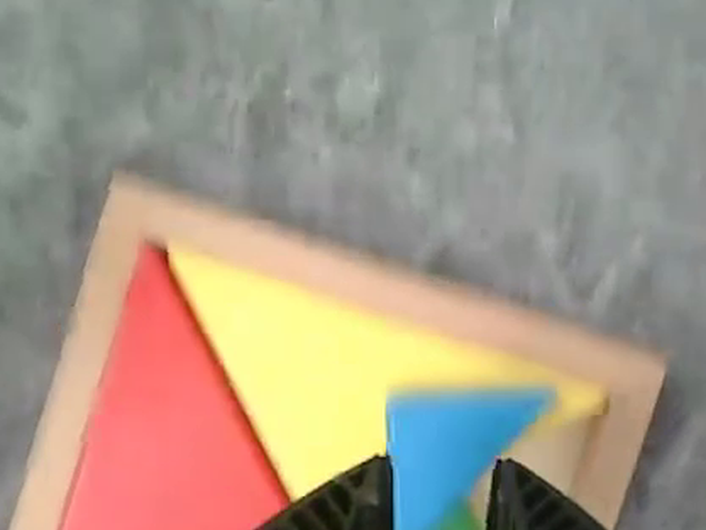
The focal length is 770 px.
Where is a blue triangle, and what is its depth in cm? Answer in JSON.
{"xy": [446, 436], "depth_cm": 16.0}
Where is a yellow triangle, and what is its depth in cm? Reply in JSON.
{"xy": [314, 361], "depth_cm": 15.9}
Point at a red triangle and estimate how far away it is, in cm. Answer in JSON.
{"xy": [175, 478], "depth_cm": 15.9}
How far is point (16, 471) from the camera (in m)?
0.166
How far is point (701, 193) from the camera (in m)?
0.166
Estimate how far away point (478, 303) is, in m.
0.161
